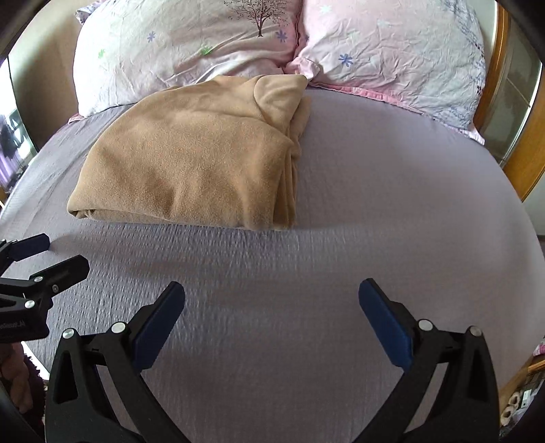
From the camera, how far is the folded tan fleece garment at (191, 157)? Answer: 12.5 cm
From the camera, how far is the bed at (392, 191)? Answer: 18.0 cm
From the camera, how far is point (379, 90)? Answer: 31.4 cm
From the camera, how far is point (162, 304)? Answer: 8.5 cm
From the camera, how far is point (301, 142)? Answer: 21.8 cm
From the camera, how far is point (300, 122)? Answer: 18.6 cm
